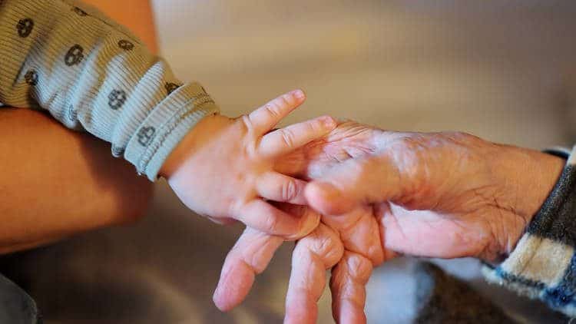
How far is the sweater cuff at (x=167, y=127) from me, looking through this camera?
approx. 19.5 inches
